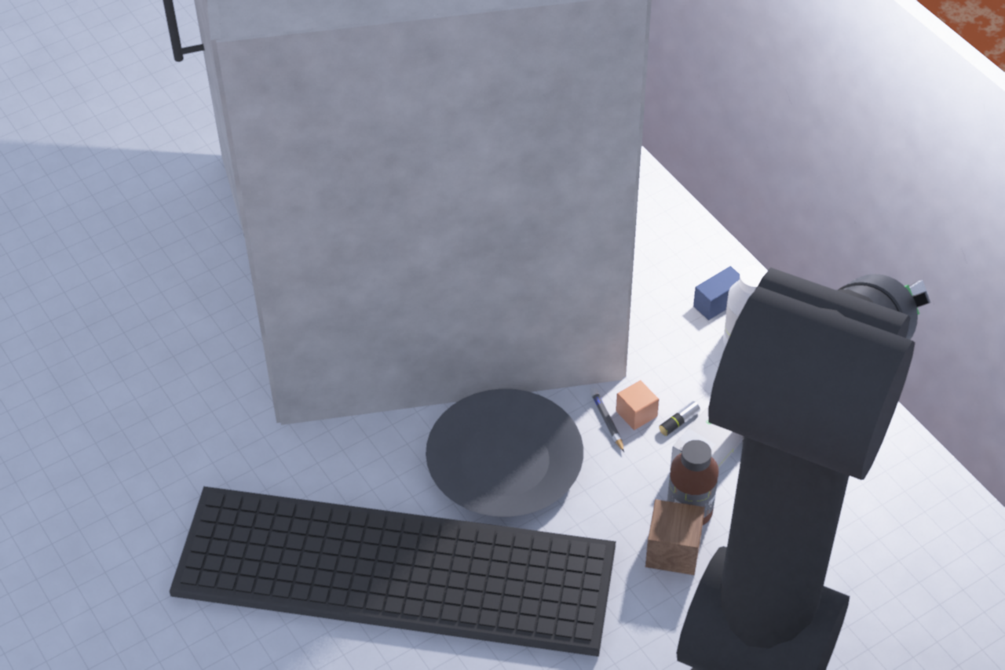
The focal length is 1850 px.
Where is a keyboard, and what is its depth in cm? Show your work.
Pixel: (397, 570)
Opposite edges: (186, 539), (607, 598)
Size in the image = √((607 - 186)² + (598 - 539)²) = 425 px
True size ≈ 43.2 cm
Distance from the camera = focal length · true size / size in the image = 1850 · 43.2 / 425 = 188.0 cm
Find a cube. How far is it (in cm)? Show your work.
Pixel: (637, 405)
Opposite edges: (619, 415), (654, 394)
Size in the image = √((654 - 619)² + (415 - 394)²) = 41 px
True size ≈ 4.4 cm
Distance from the camera = focal length · true size / size in the image = 1850 · 4.4 / 41 = 198.5 cm
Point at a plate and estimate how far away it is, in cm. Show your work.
Pixel: (504, 452)
Opposite edges: (426, 448), (582, 457)
Size in the image = √((582 - 426)² + (457 - 448)²) = 156 px
True size ≈ 16.5 cm
Distance from the camera = focal length · true size / size in the image = 1850 · 16.5 / 156 = 195.7 cm
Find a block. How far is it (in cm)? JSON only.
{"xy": [714, 293], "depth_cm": 206.9}
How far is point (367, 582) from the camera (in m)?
1.85
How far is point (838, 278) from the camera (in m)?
2.54
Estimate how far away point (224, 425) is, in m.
2.00
